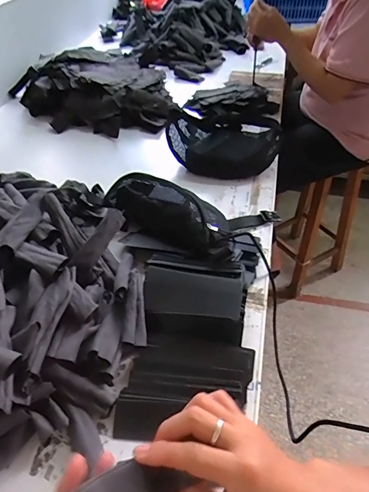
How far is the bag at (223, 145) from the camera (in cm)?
88.0
